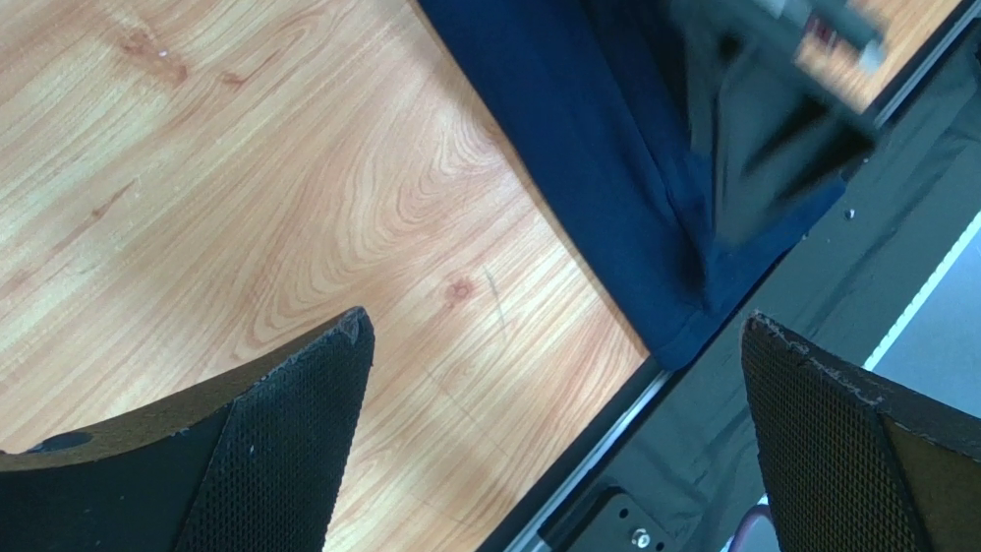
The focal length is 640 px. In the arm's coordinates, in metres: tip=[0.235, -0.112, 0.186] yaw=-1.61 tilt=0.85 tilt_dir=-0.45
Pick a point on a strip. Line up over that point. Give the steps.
Strip: at (540, 78)
Where the gripper would land: (406, 244)
Error right in the picture ≈ 0.069 m
Error up in the picture ≈ 0.084 m
Picture right, in the arm's axes = (cos(yaw), sin(yaw)) = (cos(-1.61), sin(-1.61)) = (-0.039, -0.999)
Picture up, in the arm's axes = (-sin(yaw), cos(yaw)) = (0.999, -0.039)
Move = error right × picture right + error up × picture up = 0.069 × (-0.039, -0.999) + 0.084 × (0.999, -0.039) = (0.081, -0.072) m
Target = tip + move = (0.235, -0.112) + (0.081, -0.072) = (0.316, -0.184) m
Distance to move = √(0.081² + (-0.072)²) = 0.108 m
Lined up before moving (within 0.02 m)? 0.108 ≥ 0.02, so no
